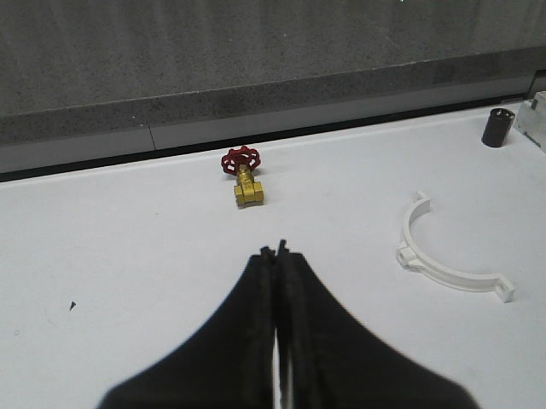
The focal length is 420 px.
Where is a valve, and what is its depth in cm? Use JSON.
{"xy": [240, 162], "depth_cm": 54.5}
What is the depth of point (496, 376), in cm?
34.9
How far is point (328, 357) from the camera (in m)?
0.069
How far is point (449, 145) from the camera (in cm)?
60.0
